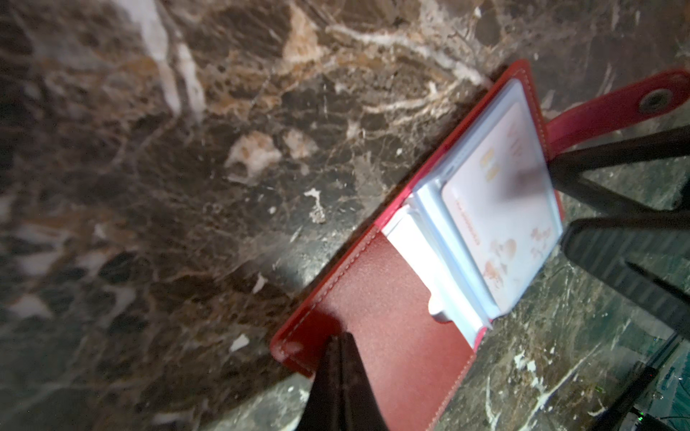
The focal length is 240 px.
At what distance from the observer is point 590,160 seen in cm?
12.1

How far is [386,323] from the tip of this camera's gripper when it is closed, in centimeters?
2.3

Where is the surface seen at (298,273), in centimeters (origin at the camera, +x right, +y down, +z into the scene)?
(-1.5, 2.2, 8.8)

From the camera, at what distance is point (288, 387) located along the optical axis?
95mm

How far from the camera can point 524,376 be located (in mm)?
182

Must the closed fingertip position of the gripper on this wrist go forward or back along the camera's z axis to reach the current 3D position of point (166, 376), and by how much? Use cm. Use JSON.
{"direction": "back", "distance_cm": 2.0}

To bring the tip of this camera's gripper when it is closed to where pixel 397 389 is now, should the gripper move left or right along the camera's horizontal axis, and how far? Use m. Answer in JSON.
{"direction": "right", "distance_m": 0.027}

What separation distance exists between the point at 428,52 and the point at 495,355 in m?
0.174

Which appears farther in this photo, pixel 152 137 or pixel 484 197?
pixel 484 197

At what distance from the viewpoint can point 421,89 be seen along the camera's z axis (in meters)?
0.096

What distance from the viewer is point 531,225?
12.4 centimetres

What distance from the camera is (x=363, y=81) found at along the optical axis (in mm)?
85

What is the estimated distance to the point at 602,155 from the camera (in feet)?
0.388

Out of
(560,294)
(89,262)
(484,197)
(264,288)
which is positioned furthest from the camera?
(560,294)

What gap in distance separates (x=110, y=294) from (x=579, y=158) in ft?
0.652

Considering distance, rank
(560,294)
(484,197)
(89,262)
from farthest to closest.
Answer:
1. (560,294)
2. (484,197)
3. (89,262)

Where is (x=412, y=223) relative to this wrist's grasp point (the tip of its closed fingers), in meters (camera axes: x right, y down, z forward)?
(0.031, -0.045, 0.007)

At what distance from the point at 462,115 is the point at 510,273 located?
0.259 feet

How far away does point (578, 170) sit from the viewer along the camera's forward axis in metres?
0.125

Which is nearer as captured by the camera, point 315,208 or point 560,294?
point 315,208

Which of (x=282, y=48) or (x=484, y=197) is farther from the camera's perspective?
(x=484, y=197)

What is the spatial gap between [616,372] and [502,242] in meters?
0.336

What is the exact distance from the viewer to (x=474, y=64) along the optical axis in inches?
4.13

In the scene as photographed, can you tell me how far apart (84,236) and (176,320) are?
0.032 metres

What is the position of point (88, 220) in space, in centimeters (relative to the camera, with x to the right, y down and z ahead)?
(-6.3, 0.3, 6.1)

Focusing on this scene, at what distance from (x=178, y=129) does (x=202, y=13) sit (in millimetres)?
29

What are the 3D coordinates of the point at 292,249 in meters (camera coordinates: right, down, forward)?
(-0.016, 0.013, 0.085)
